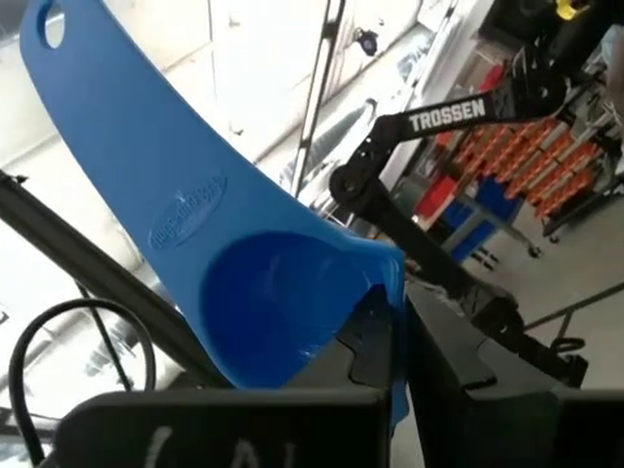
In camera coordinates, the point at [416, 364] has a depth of 81mm.
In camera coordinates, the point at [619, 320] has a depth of 1951mm.
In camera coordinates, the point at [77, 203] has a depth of 2864mm.
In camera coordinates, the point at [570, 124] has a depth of 2990mm.
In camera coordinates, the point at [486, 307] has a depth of 545mm.
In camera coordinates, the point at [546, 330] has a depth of 2576mm.
